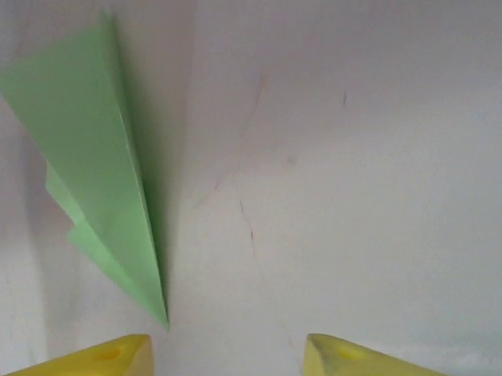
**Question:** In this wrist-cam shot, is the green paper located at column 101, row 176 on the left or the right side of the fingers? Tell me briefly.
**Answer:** It's left for the green paper.

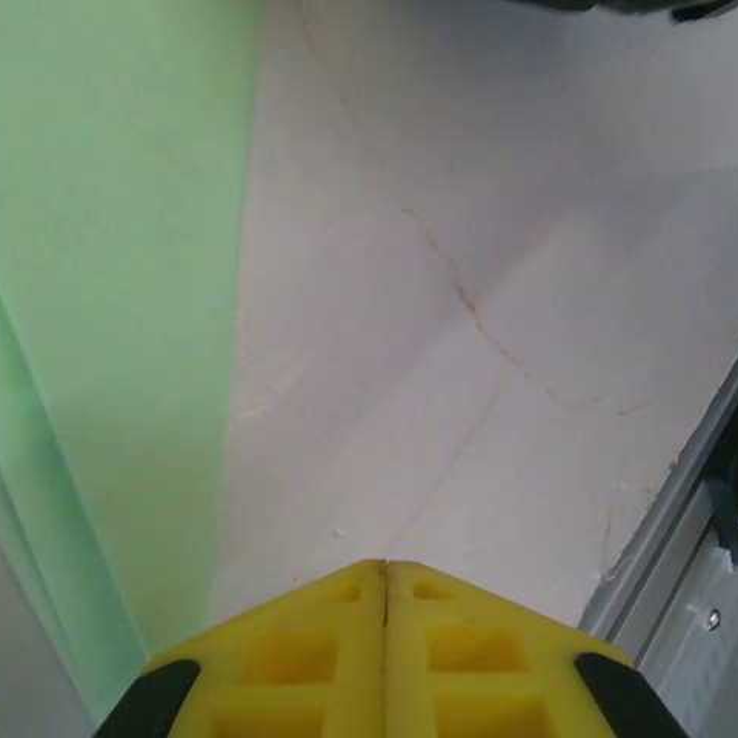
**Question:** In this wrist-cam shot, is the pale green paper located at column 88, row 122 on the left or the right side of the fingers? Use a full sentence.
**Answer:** It's left for the pale green paper located at column 88, row 122.

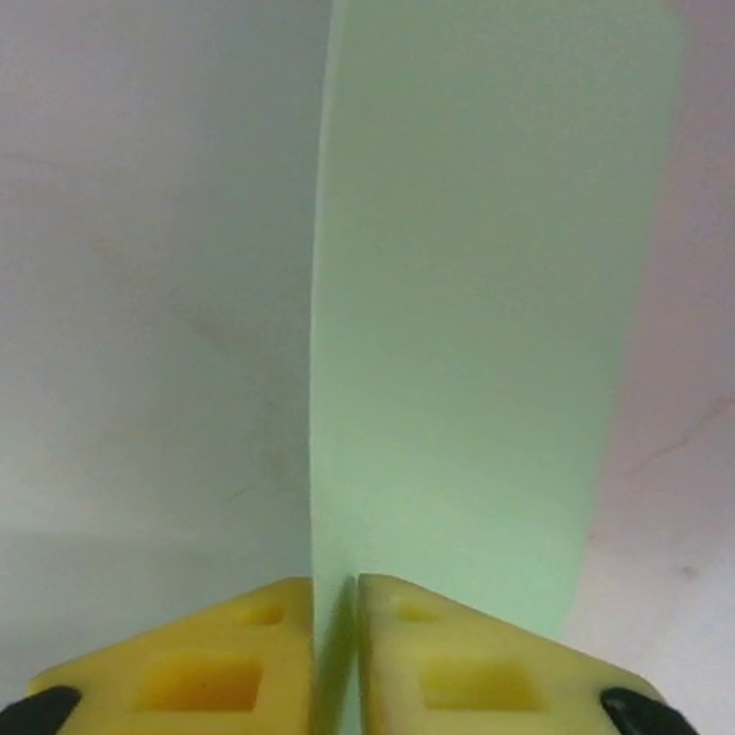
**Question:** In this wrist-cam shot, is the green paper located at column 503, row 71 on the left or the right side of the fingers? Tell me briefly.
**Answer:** It's right for the green paper.

